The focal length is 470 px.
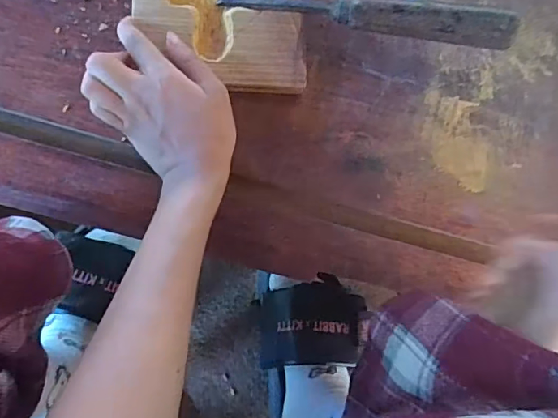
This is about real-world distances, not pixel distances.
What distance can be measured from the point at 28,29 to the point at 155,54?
12.5cm

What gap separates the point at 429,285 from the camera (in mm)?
433

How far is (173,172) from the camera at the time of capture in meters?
0.356

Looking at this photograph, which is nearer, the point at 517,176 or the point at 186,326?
the point at 186,326

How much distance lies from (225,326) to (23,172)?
0.985ft

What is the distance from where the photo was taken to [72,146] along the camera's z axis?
0.379 metres

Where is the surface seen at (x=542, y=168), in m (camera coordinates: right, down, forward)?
(0.241, -0.038, 0.436)

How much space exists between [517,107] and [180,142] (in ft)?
1.059

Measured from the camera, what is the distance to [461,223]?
1.407ft

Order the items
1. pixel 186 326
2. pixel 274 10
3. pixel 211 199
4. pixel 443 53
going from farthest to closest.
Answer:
pixel 443 53 → pixel 274 10 → pixel 211 199 → pixel 186 326

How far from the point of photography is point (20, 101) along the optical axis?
1.212ft

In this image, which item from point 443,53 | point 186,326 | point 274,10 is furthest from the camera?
point 443,53

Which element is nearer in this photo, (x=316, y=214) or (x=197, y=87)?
(x=197, y=87)

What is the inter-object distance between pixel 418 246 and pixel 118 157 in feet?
0.902

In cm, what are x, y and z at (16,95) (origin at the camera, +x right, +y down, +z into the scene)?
(-21.4, -9.2, 36.9)

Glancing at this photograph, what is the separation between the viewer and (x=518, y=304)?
1.074ft

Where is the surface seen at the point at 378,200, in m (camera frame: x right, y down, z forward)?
(0.088, -0.008, 0.420)

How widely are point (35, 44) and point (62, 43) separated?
22 millimetres

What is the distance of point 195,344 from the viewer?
22.13 inches

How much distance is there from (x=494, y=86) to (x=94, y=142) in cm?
36.8

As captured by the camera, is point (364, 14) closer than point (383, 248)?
Yes

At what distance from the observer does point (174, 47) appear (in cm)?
35.6

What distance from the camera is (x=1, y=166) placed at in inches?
14.31
